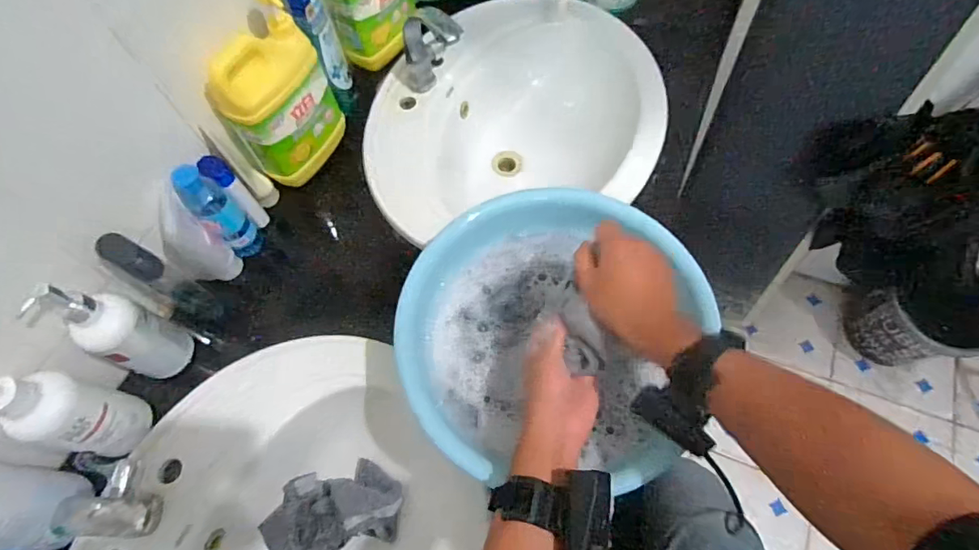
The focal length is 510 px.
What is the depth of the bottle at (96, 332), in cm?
58.7
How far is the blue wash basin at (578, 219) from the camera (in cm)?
59.3
